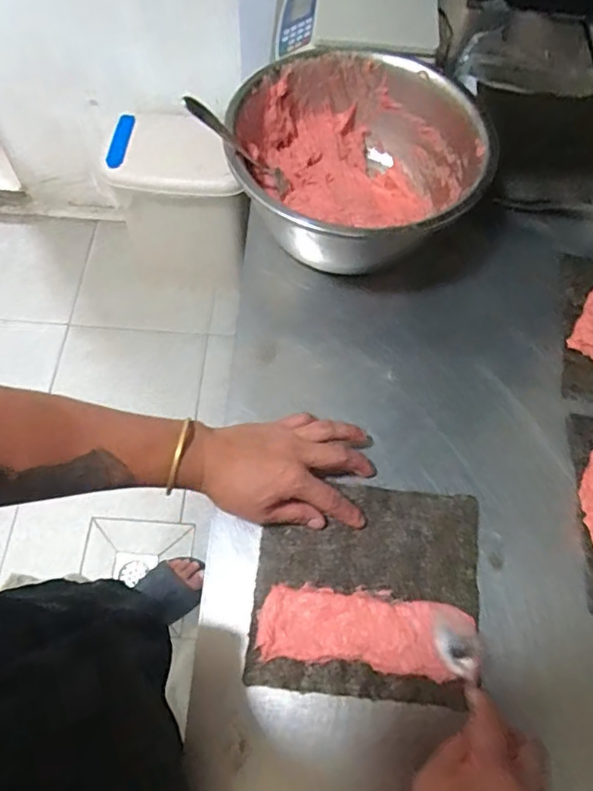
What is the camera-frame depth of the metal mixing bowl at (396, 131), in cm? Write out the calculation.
Edges: (225, 151), (499, 152)
Physical span across the line of sight: about 32.3 cm
Span in pixels = sqrt((499 - 225)^2 + (152 - 151)^2) = 274 px
Focal length: about 550 px
Depth = focal length * physical span / span in pixels = 550 * 32.3 / 274 = 64.8 cm
